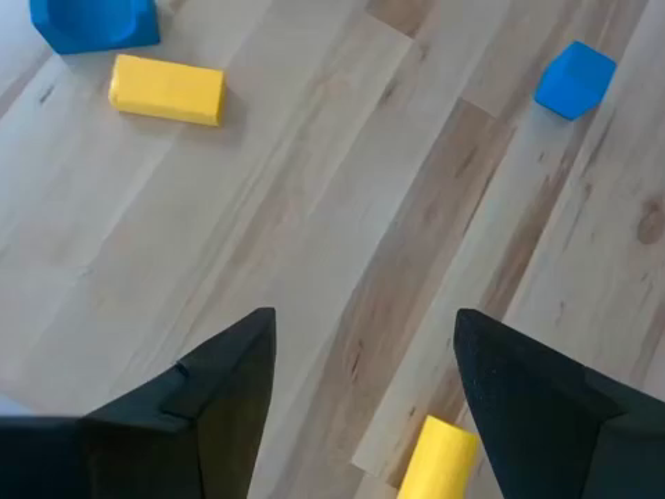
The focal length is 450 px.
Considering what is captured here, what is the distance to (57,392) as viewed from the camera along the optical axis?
9.24 inches

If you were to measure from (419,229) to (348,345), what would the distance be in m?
0.083

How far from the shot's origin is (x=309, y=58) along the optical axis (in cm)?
28.6

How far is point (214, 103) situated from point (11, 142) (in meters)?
0.117

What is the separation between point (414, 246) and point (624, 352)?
14.9 cm

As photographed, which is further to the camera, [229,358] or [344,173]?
[344,173]

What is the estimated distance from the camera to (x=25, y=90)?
0.260 m

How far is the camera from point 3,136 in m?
0.254

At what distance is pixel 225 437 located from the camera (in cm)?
6.7

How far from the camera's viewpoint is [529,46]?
12.14 inches

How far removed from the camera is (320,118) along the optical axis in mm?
280

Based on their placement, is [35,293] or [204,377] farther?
[35,293]

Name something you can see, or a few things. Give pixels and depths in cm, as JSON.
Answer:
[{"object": "yellow block", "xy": [437, 459], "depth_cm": 22.8}]

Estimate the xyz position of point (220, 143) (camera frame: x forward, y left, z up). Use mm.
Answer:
(269, 67, 64)

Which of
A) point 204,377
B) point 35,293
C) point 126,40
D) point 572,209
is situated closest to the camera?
point 204,377

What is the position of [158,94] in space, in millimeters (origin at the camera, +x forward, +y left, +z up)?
(254, 99, 88)

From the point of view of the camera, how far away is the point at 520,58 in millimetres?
306

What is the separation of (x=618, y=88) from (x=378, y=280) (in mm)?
221
